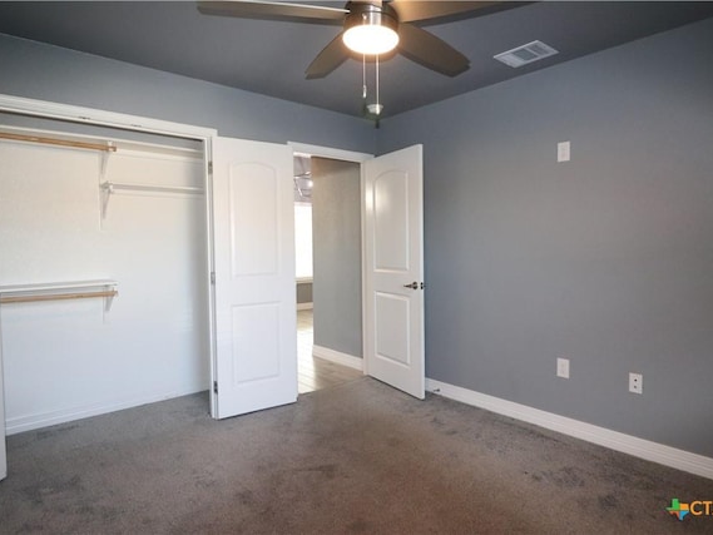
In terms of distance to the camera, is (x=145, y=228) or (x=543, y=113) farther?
(x=145, y=228)

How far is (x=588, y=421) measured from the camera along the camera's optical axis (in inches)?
109

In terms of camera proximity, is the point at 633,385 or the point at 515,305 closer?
the point at 633,385

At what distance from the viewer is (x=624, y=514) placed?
2002 millimetres

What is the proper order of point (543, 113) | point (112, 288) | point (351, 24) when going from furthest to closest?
point (112, 288) → point (543, 113) → point (351, 24)

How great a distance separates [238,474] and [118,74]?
2.62 meters

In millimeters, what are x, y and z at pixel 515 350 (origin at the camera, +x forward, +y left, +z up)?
(3155, -1176, -610)

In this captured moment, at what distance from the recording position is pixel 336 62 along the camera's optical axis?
2.06 metres

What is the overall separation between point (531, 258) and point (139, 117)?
9.41 feet

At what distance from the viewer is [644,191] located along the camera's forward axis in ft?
8.14

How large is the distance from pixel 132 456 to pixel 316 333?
263 cm

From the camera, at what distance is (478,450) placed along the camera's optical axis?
8.73 ft

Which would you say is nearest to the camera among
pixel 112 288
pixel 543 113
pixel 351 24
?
pixel 351 24

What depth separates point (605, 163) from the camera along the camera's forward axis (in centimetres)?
264

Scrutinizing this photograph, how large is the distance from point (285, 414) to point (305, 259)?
577cm

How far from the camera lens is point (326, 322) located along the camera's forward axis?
4.98 metres

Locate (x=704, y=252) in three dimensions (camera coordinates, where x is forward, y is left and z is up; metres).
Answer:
(2.28, -1.89, 0.08)

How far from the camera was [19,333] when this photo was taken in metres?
3.15

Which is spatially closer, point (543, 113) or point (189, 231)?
point (543, 113)

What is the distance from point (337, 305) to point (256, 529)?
292cm

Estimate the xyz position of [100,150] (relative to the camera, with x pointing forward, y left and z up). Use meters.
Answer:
(3.38, 1.94, 0.89)

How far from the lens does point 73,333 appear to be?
11.0 ft

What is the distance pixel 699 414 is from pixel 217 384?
3.06 m
